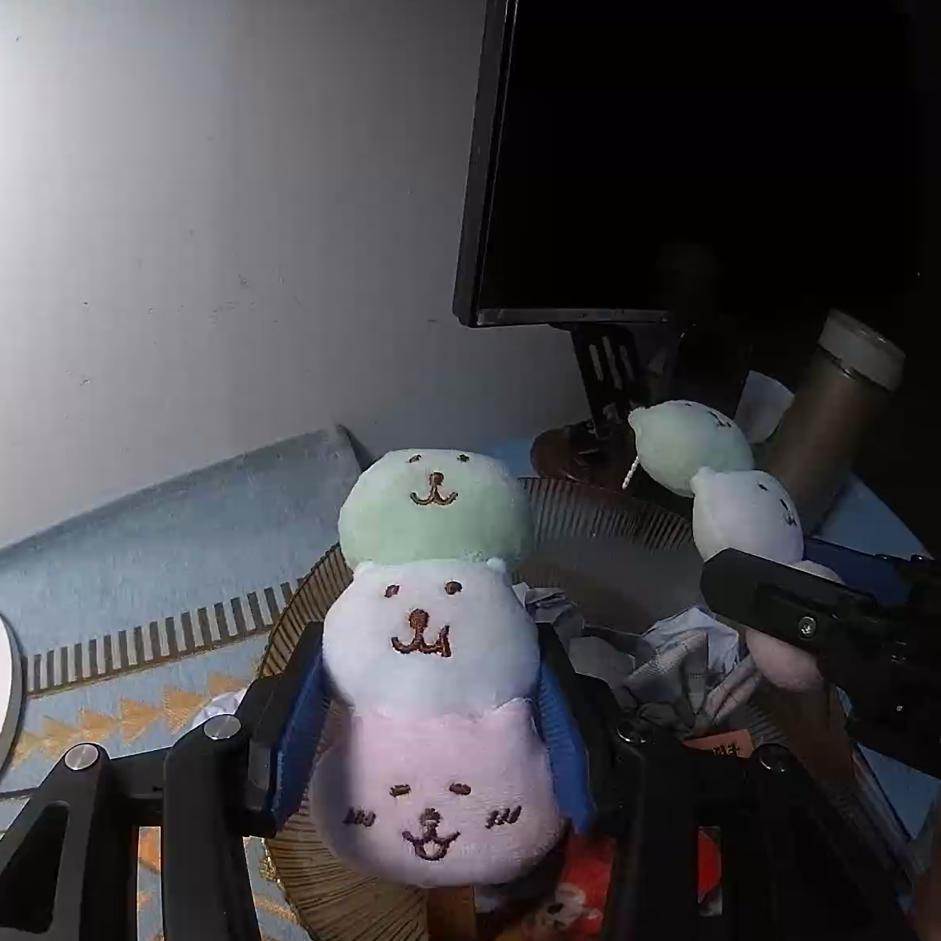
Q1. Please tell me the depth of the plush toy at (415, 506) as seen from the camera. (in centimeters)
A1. around 11.7 centimeters

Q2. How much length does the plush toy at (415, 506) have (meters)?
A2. around 0.048 meters

